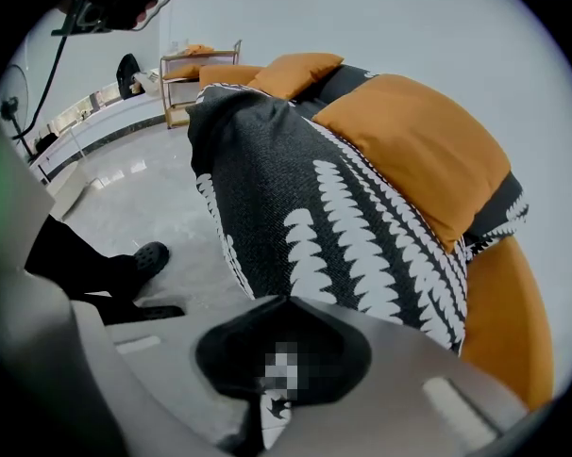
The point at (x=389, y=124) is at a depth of twenty-five centimetres.
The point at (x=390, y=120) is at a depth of twenty-five centimetres.
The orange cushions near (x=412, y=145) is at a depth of twenty-two centimetres.
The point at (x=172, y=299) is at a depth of thirty-nine centimetres.
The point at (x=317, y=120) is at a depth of thirty-nine centimetres.
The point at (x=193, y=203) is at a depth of sixty-two centimetres.
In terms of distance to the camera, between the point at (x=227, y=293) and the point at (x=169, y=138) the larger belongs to the point at (x=169, y=138).
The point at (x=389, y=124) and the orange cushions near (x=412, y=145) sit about eight centimetres from each other.
